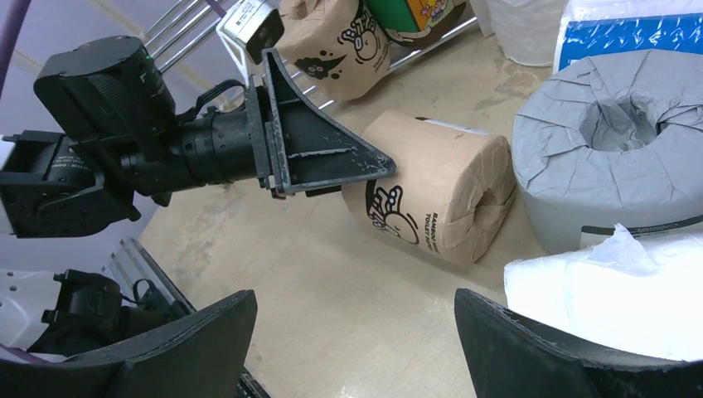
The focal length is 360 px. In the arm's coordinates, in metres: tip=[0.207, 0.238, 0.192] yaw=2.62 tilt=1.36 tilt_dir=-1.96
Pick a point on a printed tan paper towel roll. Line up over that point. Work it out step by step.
Printed tan paper towel roll: at (440, 205)
Where the gripper would land: (482, 360)
Offset right in the image ≈ 0.015 m (as if seen from straight overhead; perspective puts the point's pixel left of the landing spot)
Offset up in the image ≈ 0.084 m
Image right, in the arm's axes = (cos(yaw), sin(yaw)) = (cos(2.62), sin(2.62)) = (-0.867, 0.498)
Image up, in the arm's axes = (-sin(yaw), cos(yaw)) = (-0.498, -0.867)
Move = offset right * image right + offset up * image up = 0.015 * (-0.867, 0.498) + 0.084 * (-0.498, -0.867) = (-0.055, -0.065) m
Target = tip + move = (0.207, 0.238) + (-0.055, -0.065) = (0.152, 0.173) m
Distance to move = sqrt((-0.055)^2 + (-0.065)^2) = 0.085 m
Already lined up (within 0.02 m)? 0.085 >= 0.02, so no
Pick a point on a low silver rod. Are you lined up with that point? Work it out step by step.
Low silver rod: at (469, 22)
Where the gripper would land: (482, 360)
Offset right in the image ≈ 0.069 m (as if seen from straight overhead; perspective puts the point's pixel left of the landing spot)
Offset up in the image ≈ 0.348 m
Image right, in the arm's axes = (cos(yaw), sin(yaw)) = (cos(2.62), sin(2.62)) = (-0.867, 0.498)
Image up, in the arm's axes = (-sin(yaw), cos(yaw)) = (-0.498, -0.867)
Move = offset right * image right + offset up * image up = 0.069 * (-0.867, 0.498) + 0.348 * (-0.498, -0.867) = (-0.233, -0.267) m
Target = tip + move = (0.207, 0.238) + (-0.233, -0.267) = (-0.026, -0.029) m
Distance to move = sqrt((-0.233)^2 + (-0.267)^2) = 0.354 m
Lined up (within 0.02 m)? 0.354 >= 0.02, so no
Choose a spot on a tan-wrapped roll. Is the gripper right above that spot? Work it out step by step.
Tan-wrapped roll: at (332, 43)
Where the gripper would land: (482, 360)
Offset right in the image ≈ -0.065 m
Offset up in the image ≈ 0.311 m
Image right, in the arm's axes = (cos(yaw), sin(yaw)) = (cos(2.62), sin(2.62)) = (-0.867, 0.498)
Image up, in the arm's axes = (-sin(yaw), cos(yaw)) = (-0.498, -0.867)
Move = offset right * image right + offset up * image up = -0.065 * (-0.867, 0.498) + 0.311 * (-0.498, -0.867) = (-0.099, -0.302) m
Target = tip + move = (0.207, 0.238) + (-0.099, -0.302) = (0.108, -0.064) m
Distance to move = sqrt((-0.099)^2 + (-0.302)^2) = 0.318 m
Lined up (within 0.02 m)? 0.318 >= 0.02, so no
